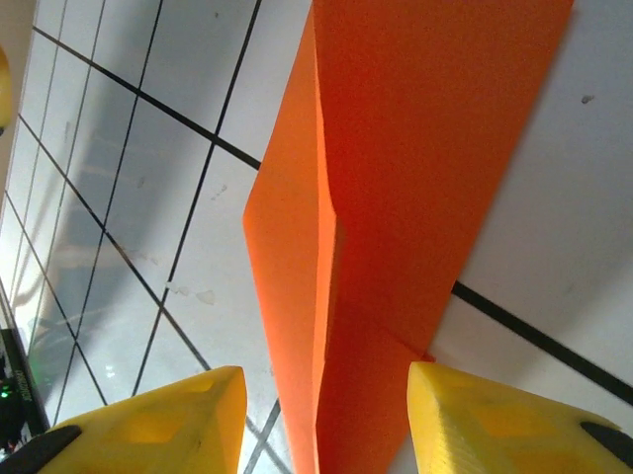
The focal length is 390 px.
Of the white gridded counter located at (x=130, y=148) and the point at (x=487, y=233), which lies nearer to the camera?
point at (x=487, y=233)

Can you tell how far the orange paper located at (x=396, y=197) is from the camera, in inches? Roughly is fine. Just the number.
5

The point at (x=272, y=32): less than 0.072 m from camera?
no

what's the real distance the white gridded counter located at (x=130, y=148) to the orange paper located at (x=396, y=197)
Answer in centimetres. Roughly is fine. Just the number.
21

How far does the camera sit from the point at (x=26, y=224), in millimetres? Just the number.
421

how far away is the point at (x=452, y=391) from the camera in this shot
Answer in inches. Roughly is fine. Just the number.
3

